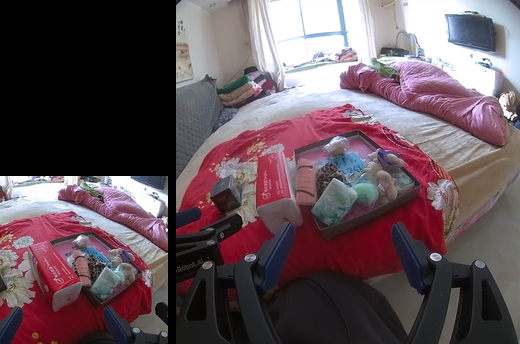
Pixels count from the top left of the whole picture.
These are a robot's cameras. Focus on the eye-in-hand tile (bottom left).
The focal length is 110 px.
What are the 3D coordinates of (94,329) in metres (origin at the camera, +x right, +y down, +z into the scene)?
(0.035, 0.182, 0.255)

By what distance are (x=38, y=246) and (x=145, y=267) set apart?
0.437m

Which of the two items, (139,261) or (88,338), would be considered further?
(139,261)

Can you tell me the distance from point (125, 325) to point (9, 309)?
285 millimetres

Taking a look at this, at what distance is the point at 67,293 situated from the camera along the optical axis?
23.2 centimetres

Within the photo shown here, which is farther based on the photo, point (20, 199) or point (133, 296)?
point (20, 199)

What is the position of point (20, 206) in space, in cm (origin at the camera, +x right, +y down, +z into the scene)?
(-64.1, -60.6, 95.2)

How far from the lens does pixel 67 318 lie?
0.247m

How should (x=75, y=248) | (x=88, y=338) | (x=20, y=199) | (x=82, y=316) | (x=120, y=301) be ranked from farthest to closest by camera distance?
1. (x=20, y=199)
2. (x=75, y=248)
3. (x=120, y=301)
4. (x=82, y=316)
5. (x=88, y=338)

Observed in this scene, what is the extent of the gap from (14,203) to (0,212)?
1.123 feet

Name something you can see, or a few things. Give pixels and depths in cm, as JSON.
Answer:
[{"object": "red tissue pack", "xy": [55, 274], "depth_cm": 23.5}, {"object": "plush toy", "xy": [118, 259], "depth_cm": 36.3}, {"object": "shallow brown box", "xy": [96, 305], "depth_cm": 26.9}, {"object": "pink quilt", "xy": [119, 210], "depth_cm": 82.8}, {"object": "green tissue pack", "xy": [104, 283], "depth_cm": 27.5}, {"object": "rolled pink towel", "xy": [82, 268], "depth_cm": 27.9}]

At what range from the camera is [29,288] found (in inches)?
11.16

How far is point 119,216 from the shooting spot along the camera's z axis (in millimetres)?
789

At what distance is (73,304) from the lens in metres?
0.278

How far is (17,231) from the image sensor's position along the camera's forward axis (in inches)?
20.79

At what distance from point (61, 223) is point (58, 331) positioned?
0.540 metres

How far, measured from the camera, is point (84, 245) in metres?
0.459

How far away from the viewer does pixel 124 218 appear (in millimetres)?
768
